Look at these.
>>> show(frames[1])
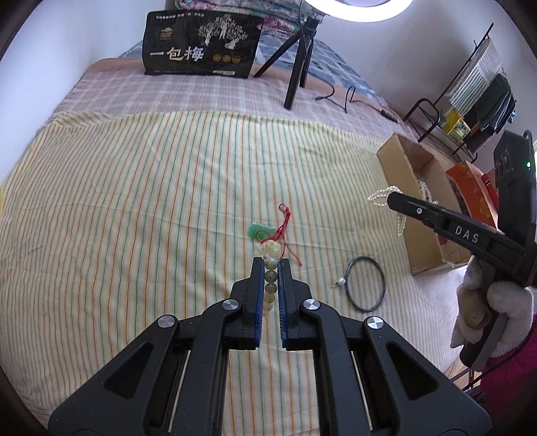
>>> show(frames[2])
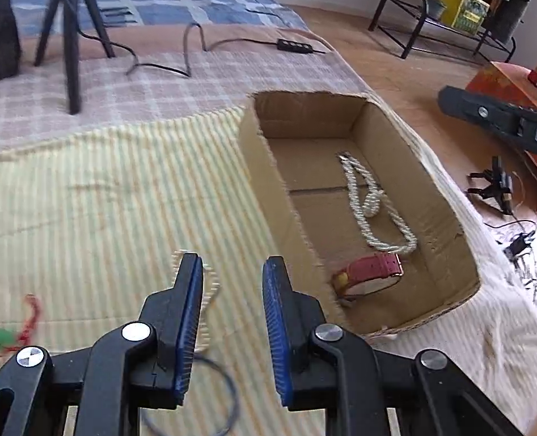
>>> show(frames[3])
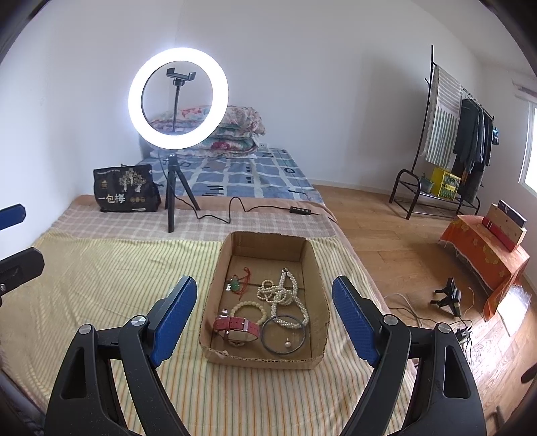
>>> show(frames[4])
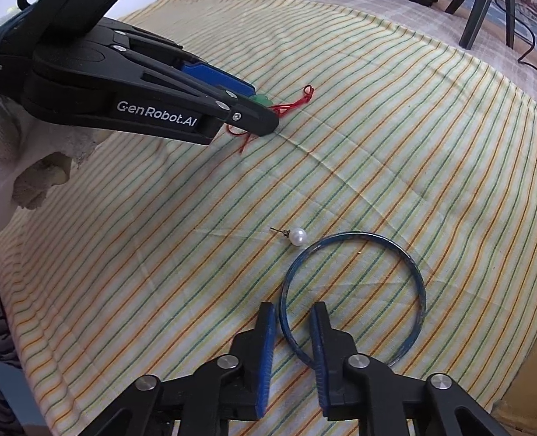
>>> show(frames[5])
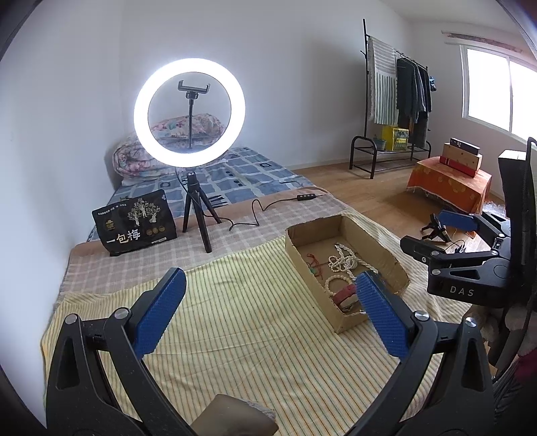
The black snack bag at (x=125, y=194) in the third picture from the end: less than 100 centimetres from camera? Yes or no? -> yes
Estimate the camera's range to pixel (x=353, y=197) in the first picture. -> about 28.0 centimetres
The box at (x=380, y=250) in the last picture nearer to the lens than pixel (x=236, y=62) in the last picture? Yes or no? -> yes
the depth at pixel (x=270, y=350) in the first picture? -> about 15.8 centimetres
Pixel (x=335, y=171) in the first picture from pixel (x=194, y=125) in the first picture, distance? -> about 21.9 centimetres
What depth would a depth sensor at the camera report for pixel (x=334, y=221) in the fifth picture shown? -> about 50.7 centimetres
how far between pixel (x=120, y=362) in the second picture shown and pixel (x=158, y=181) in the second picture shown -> about 26.8 centimetres
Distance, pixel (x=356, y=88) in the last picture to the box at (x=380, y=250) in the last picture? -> about 221.6 centimetres
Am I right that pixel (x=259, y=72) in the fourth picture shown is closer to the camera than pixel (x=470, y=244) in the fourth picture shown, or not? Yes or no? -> no
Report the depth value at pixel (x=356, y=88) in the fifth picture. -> about 187.8 centimetres
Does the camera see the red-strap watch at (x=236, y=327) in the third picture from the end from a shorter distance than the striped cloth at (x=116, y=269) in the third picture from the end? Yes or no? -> yes
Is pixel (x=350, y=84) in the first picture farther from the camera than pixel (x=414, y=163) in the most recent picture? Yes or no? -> no
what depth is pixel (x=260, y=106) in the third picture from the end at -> about 147.2 centimetres
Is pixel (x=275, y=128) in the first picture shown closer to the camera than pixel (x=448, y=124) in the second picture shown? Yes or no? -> yes
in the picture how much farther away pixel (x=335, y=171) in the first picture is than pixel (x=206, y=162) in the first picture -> about 6.8 centimetres
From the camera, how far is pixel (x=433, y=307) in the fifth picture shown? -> about 28.9 centimetres
